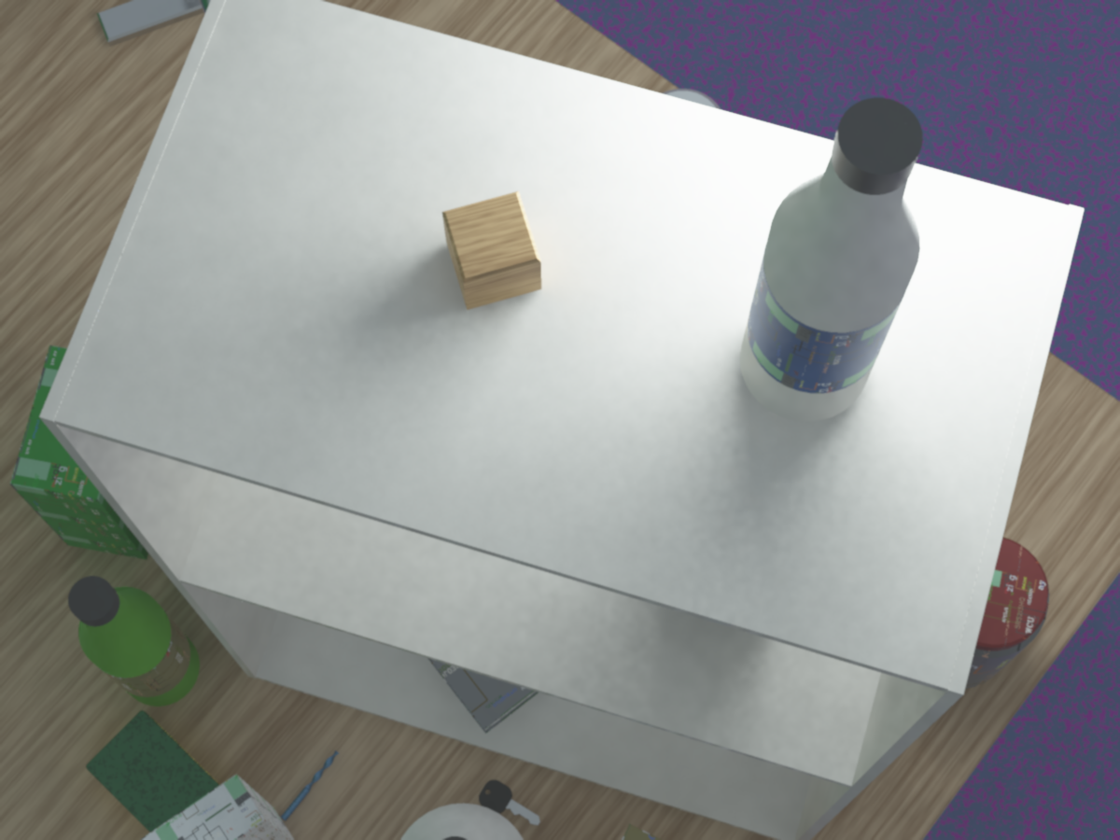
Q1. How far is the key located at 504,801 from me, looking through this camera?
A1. 1.47 m

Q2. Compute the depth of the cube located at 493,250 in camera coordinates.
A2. 0.89 m

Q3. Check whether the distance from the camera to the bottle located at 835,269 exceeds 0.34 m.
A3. yes

